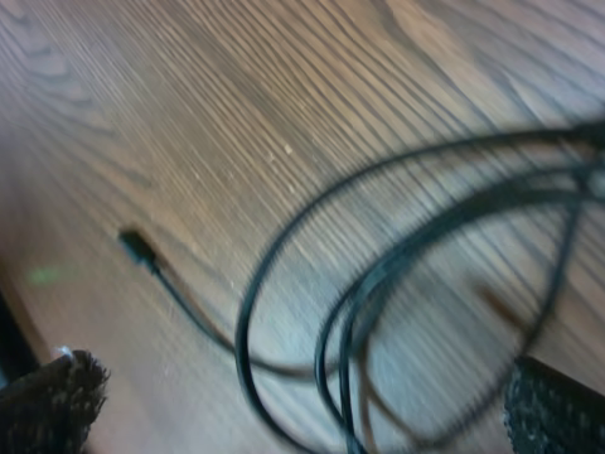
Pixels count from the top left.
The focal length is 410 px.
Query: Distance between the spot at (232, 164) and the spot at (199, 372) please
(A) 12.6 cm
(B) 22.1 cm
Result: A
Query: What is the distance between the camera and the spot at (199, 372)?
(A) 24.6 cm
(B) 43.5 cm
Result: A
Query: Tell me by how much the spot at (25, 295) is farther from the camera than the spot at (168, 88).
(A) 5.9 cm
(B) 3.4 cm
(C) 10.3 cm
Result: C
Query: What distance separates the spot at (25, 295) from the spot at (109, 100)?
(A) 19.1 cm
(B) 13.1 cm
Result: A
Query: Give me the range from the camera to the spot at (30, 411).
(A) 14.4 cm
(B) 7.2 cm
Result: B
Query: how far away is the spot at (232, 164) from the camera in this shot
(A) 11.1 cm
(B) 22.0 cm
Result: B
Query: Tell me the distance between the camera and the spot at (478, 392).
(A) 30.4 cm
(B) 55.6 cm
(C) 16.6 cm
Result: C
